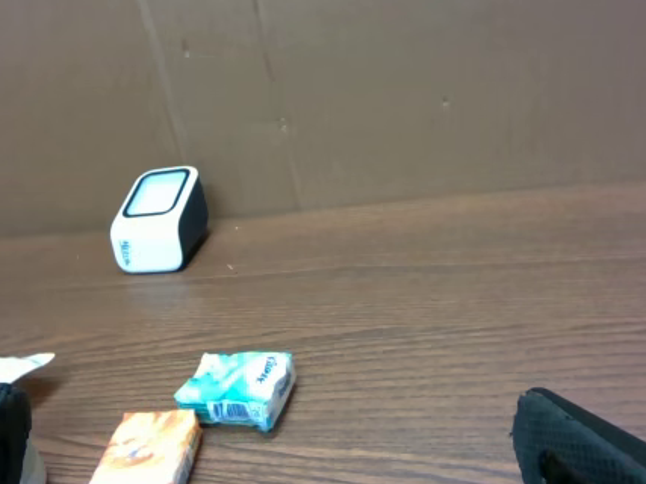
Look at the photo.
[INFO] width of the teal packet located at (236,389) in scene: 4.9 cm
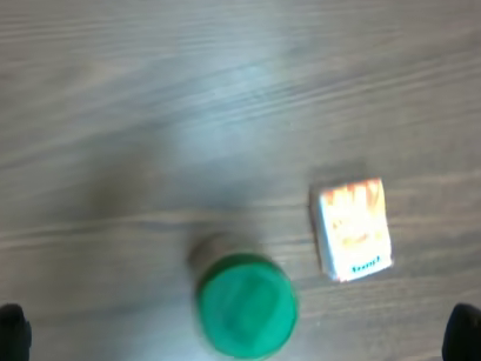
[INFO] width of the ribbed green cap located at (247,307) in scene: 6.2 cm
